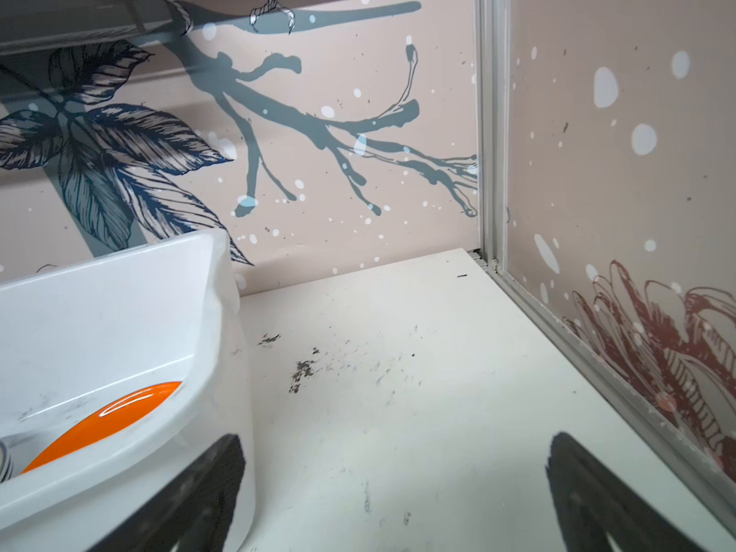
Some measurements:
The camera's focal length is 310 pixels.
depth check: point (135, 162) vs point (353, 353), which is farther
Tell me briefly. Answer: Point (135, 162) sits farther back.
Which one is farther, camera-wise: point (612, 283) or point (697, 175)? Tell me briefly. Answer: I think point (612, 283).
How far does point (564, 390) lie from the point of view of this shot? Roughly is fine. Tell me briefly. Answer: Roughly 276 mm from the viewpoint.
In the actual world, point (599, 206) is how far from point (564, 390)? Roughly is fine. Tell me briefly. Answer: Roughly 176 mm in a straight line.
What is the direct line distance between point (612, 283) and point (348, 287)? Roughly is fine. Tell me briefly. Answer: I get 358 mm.
